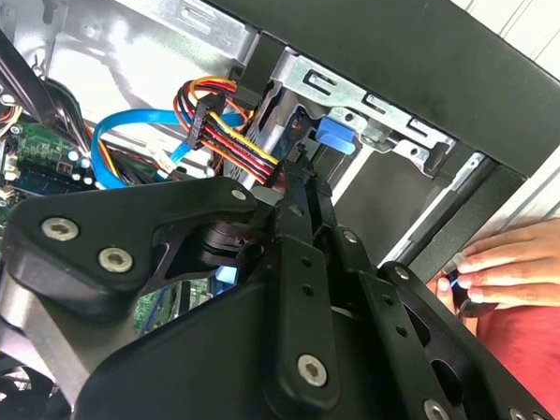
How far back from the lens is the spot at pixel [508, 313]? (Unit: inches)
~23.1 inches
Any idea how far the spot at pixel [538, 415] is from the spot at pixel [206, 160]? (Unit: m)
~0.259 meters
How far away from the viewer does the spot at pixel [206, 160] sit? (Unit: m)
~0.297 meters
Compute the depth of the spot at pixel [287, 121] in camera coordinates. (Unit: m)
~0.163 meters
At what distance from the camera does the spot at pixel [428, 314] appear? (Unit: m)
~0.103 meters
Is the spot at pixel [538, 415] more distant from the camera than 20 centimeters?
no
